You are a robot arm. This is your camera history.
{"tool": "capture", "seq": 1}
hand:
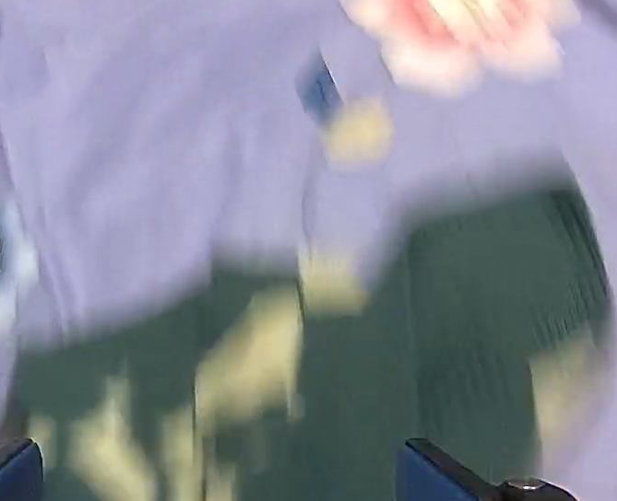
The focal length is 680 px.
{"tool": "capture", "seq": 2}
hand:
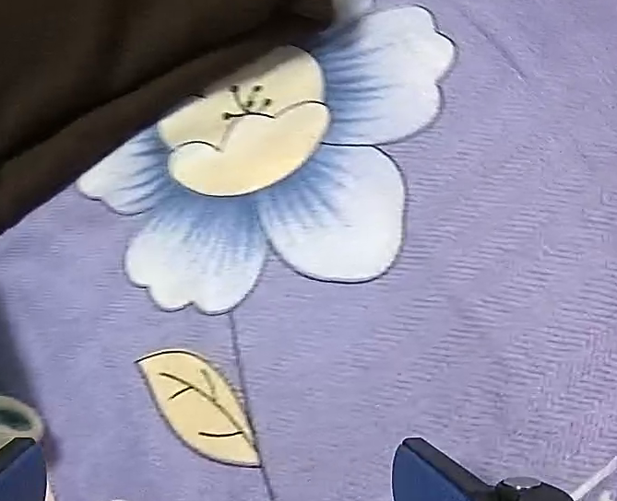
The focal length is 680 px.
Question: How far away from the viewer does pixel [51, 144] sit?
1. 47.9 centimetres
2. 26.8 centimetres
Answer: 2

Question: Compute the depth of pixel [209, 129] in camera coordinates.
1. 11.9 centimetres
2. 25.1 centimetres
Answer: 2

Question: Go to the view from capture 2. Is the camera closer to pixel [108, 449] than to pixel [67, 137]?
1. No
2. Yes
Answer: 2

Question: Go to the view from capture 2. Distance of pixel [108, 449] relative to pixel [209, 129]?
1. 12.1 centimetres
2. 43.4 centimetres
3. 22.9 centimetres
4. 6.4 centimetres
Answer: 1

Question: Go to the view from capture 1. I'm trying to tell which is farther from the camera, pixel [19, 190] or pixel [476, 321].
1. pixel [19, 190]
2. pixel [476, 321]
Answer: 1

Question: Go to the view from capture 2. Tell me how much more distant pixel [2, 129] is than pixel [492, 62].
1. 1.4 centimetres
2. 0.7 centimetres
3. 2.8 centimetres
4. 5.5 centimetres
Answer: 4

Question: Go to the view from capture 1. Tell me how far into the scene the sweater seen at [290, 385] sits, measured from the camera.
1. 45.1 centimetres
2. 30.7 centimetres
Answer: 2

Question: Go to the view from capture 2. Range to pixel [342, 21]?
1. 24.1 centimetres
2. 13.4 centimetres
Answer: 1

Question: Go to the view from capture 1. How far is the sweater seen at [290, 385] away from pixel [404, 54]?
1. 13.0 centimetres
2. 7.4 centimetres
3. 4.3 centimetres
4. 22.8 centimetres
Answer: 4

